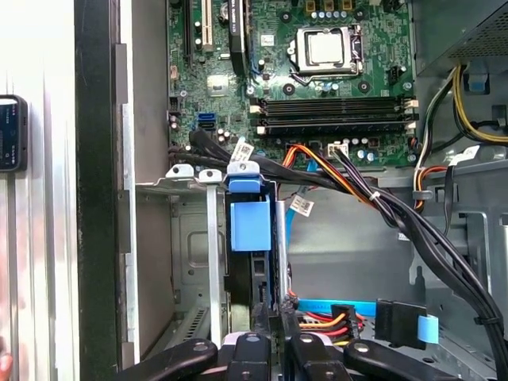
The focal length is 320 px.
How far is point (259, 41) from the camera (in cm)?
31.8
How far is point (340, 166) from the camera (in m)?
0.318
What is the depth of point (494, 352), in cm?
19.0
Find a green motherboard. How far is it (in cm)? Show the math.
Pixel: (205, 85)
Edge pixels: (169, 83), (413, 83)
Apparent size = 413 - 169 = 244 px
True size ≈ 24.6 cm
Depth = focal length * true size / apparent size = 320 * 24.6 / 244 = 32.3 cm
